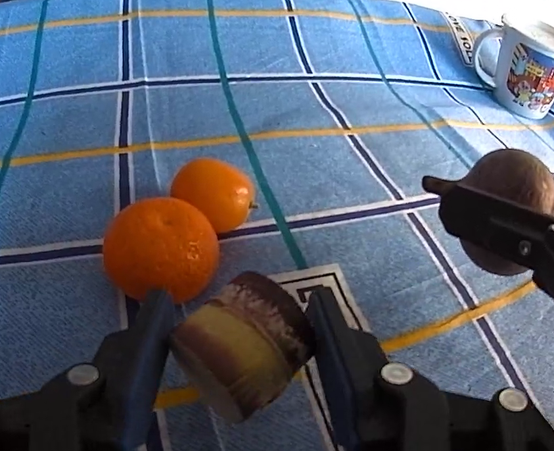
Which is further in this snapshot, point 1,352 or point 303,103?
point 303,103

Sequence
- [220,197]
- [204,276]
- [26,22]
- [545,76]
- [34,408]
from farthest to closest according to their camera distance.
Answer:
[545,76]
[26,22]
[220,197]
[204,276]
[34,408]

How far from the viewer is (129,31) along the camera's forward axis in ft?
0.97

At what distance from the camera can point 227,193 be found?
181mm

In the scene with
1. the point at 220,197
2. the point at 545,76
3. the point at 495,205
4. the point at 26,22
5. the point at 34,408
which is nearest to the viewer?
the point at 34,408

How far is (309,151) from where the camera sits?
10.13 inches

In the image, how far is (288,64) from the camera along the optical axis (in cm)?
33.1

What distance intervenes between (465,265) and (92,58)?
0.31 meters

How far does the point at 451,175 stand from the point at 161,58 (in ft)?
0.79

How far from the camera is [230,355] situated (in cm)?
9.4

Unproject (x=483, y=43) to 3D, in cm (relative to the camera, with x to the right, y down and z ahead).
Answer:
(24.7, -20.5, 39.0)

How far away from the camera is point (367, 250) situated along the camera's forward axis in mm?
203

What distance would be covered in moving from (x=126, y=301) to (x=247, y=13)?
29.1cm

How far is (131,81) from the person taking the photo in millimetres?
281

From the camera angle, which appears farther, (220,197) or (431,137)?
(431,137)

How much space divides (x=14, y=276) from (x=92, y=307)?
4.4 cm

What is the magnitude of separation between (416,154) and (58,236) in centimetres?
23.7

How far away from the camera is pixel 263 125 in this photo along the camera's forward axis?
271 millimetres

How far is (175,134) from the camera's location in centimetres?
25.1

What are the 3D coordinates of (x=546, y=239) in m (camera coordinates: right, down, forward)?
(0.082, 0.006, 0.103)

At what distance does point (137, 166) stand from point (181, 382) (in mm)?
134

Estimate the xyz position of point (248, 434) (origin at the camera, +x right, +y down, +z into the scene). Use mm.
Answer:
(-9, 74, 129)

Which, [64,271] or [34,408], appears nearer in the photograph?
[34,408]
